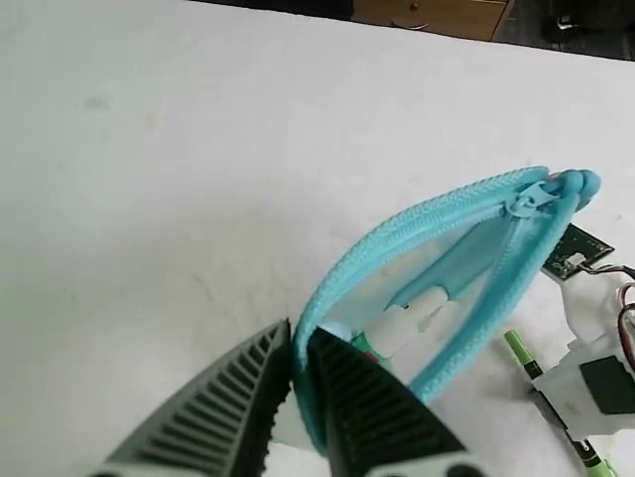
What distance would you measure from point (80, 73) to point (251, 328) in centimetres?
29.9

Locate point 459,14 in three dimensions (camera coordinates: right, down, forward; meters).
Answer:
(0.318, -0.505, 1.006)

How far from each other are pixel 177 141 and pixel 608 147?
0.38m

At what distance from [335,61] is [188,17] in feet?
0.52

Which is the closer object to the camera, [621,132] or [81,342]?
[81,342]

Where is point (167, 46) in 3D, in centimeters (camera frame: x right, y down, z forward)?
(-14.7, -19.0, 44.0)

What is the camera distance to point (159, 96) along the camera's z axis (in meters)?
0.42

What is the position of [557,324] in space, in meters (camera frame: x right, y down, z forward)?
(0.180, 0.063, 0.338)

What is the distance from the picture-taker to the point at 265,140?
0.40 meters

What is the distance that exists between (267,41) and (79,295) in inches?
11.45

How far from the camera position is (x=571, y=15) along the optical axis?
4.333ft

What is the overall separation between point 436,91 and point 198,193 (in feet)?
0.78

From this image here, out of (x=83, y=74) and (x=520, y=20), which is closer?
(x=83, y=74)

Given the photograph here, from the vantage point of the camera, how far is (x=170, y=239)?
36.0 cm

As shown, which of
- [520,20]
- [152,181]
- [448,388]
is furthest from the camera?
[520,20]

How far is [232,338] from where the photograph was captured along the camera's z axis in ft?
1.08

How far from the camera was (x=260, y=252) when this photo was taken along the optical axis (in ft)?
1.17

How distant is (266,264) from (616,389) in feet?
0.78

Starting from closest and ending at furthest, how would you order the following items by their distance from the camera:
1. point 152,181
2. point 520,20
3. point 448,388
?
point 448,388
point 152,181
point 520,20

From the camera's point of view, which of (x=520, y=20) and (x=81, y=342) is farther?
(x=520, y=20)

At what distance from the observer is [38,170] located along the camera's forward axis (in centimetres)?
38.4

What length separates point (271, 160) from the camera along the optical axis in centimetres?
39.1

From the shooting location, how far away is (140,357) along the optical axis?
324 millimetres
